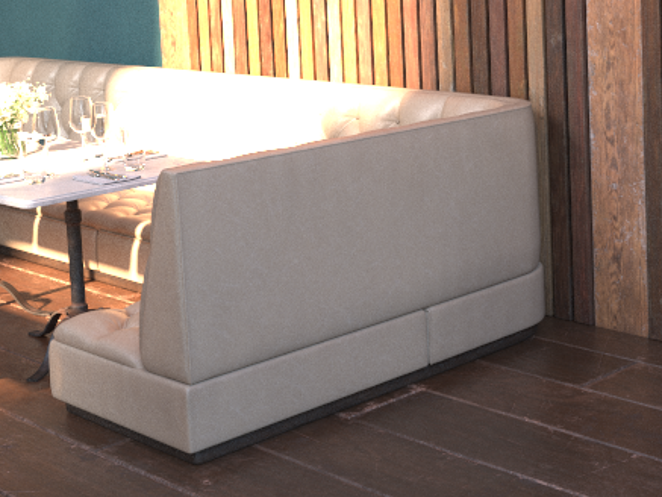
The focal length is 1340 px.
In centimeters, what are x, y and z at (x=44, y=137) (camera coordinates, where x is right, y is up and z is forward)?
(-99, 39, 480)

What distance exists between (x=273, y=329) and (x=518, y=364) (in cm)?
101

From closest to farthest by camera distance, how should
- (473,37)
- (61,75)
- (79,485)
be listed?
(79,485) → (473,37) → (61,75)

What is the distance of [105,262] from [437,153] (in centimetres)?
209

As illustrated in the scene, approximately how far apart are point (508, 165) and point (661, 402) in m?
0.99

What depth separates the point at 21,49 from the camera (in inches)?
316

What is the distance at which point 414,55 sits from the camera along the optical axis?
546 centimetres

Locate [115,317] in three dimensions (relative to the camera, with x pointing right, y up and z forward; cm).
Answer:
(-67, -21, 443)

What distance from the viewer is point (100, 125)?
193 inches

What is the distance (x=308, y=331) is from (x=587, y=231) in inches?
51.4

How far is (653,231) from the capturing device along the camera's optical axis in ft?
15.5

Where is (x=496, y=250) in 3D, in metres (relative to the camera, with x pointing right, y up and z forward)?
(0.58, -0.01, 4.70)

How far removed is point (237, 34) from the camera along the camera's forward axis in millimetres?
6343

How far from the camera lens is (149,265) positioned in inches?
156

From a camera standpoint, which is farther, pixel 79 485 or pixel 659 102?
pixel 659 102

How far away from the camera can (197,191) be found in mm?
3856

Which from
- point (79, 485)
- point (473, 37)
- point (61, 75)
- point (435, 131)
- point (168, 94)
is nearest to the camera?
point (79, 485)

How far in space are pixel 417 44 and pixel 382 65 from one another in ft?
0.78

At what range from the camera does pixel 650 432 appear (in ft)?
13.1

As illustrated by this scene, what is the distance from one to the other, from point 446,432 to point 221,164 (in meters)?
1.05

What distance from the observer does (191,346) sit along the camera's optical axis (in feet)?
12.9

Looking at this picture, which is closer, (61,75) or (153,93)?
(153,93)
